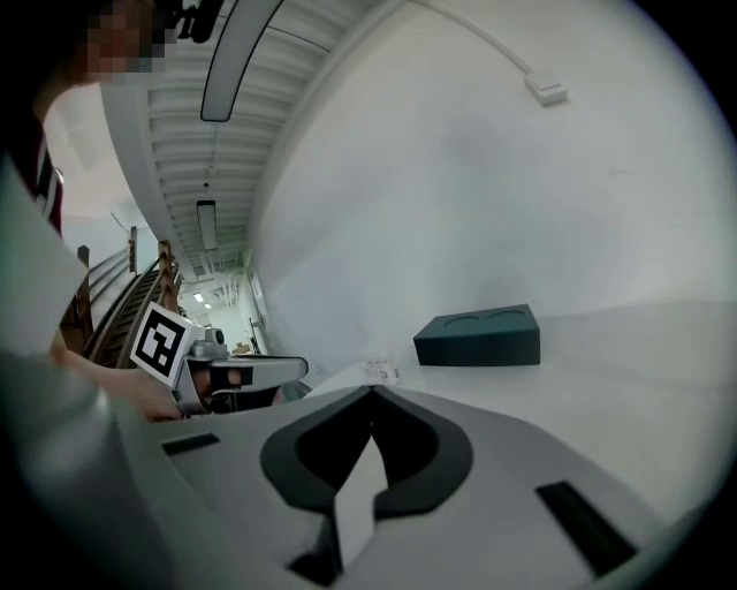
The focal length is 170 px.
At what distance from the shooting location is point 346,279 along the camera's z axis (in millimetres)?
856

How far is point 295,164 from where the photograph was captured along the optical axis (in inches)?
36.79

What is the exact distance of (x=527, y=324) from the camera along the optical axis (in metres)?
0.24

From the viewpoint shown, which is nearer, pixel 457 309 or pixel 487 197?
pixel 487 197

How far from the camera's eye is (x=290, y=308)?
1.48 m

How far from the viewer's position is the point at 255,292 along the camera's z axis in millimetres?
2451

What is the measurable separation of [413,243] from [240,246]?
2779 millimetres

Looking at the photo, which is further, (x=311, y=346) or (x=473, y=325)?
(x=311, y=346)

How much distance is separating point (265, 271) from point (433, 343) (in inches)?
79.11

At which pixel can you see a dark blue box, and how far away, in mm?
(480, 335), 274 mm

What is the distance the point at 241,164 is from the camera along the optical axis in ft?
3.84

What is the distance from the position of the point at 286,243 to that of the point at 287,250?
5.5cm

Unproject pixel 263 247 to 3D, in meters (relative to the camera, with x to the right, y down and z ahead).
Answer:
(-1.175, -0.544, 1.690)

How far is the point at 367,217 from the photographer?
66.7cm

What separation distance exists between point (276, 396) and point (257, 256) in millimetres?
2255

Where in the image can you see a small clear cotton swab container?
(377, 370)

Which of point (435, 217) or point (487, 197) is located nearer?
point (487, 197)

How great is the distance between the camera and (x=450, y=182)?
42.8 centimetres

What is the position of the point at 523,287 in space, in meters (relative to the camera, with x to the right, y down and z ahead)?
(0.399, -0.025, 0.370)
